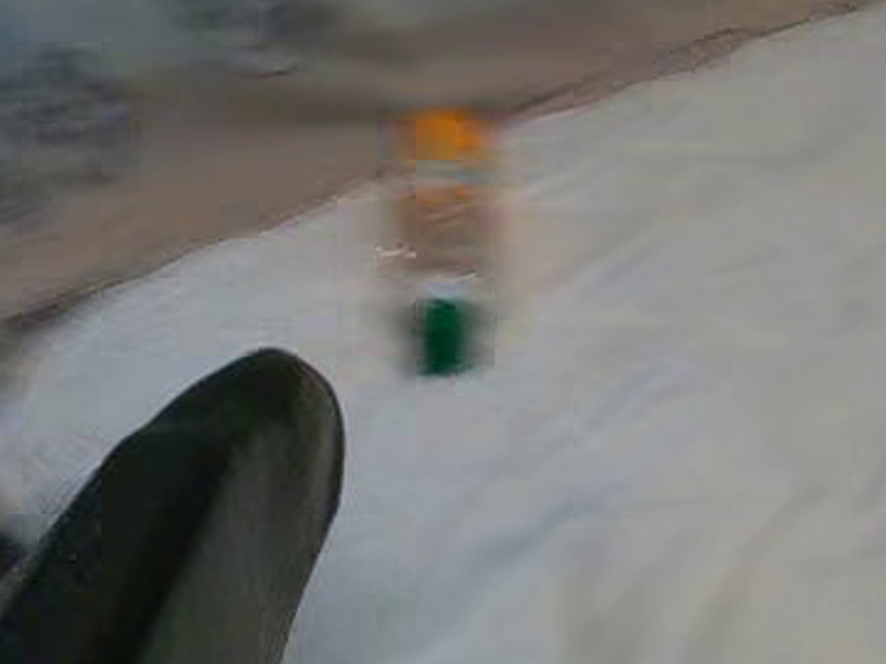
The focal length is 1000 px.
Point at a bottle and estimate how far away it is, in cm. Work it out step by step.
Location: (451, 158)
Edge pixels: (402, 242), (493, 242)
Apparent size = 493 − 402 = 91 px
Actual size ≈ 4.5 cm
Depth = focal length × actual size ÷ apparent size = 1000 × 4.5 ÷ 91 = 49.5 cm
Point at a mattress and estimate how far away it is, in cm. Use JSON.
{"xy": [658, 630], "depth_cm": 33.3}
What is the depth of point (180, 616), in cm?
6.4
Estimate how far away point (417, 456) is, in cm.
39.4
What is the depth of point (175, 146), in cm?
53.7
